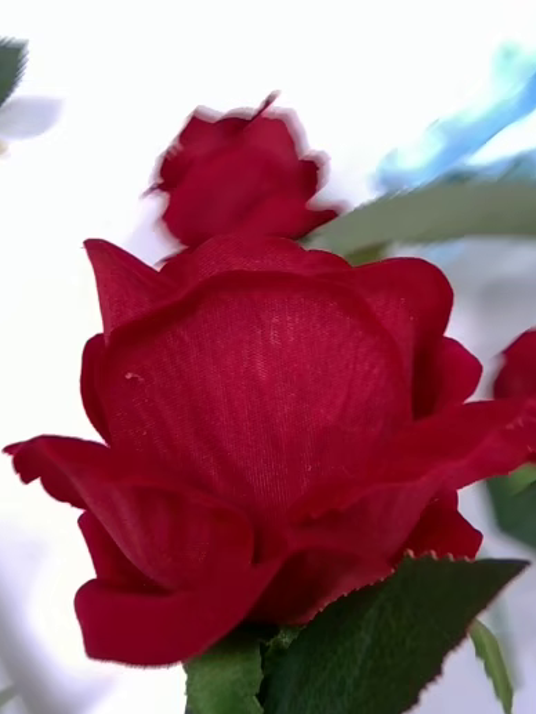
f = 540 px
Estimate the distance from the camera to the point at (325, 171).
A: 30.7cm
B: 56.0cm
A: 30.7cm
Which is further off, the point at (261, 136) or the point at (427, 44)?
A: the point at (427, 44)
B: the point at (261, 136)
A: the point at (427, 44)
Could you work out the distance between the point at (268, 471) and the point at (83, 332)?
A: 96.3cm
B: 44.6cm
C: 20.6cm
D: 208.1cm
C: 20.6cm
